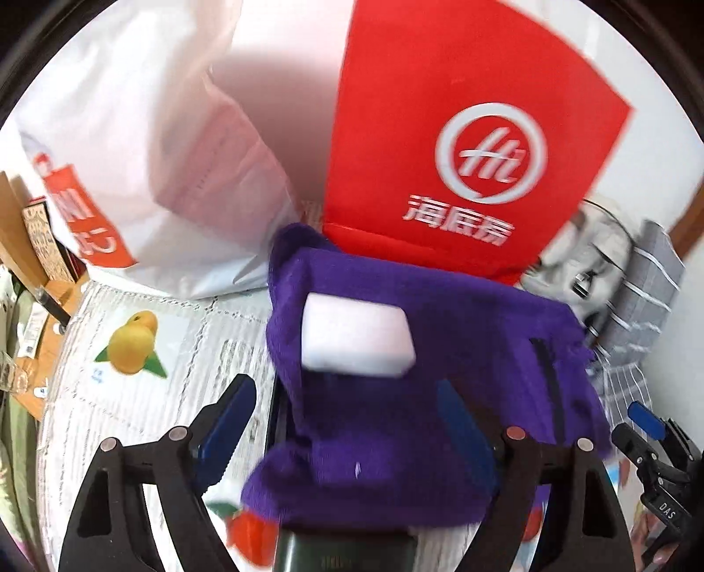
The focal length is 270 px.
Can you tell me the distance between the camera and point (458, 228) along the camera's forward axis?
21.1 cm

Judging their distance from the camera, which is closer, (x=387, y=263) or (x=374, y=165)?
(x=374, y=165)

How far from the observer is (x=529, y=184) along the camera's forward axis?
0.530 feet

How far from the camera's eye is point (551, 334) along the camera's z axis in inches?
10.23

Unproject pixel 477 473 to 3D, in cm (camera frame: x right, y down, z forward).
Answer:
(4.1, 5.3, 6.7)

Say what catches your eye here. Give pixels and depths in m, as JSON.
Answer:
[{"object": "purple cloth", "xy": [396, 396], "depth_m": 0.207}, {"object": "red bag", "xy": [462, 132], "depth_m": 0.141}, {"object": "white block", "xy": [359, 337], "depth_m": 0.192}, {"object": "white plastic bag", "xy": [154, 154], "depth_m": 0.084}]

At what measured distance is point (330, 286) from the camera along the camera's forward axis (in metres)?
0.230

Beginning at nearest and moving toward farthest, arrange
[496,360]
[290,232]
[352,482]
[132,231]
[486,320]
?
[132,231] < [352,482] < [290,232] < [496,360] < [486,320]

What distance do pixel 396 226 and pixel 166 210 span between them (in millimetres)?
177

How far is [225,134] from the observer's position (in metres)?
0.124

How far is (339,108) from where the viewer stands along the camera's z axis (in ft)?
0.465

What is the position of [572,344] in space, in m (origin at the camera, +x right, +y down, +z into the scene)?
(0.257, 0.044, 0.228)

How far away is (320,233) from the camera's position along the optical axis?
23.8 cm

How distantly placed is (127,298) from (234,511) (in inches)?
8.63

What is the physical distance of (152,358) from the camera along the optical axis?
0.185 metres

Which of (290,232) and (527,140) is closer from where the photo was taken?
(527,140)

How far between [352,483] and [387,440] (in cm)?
4.3

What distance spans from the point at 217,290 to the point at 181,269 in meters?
0.042
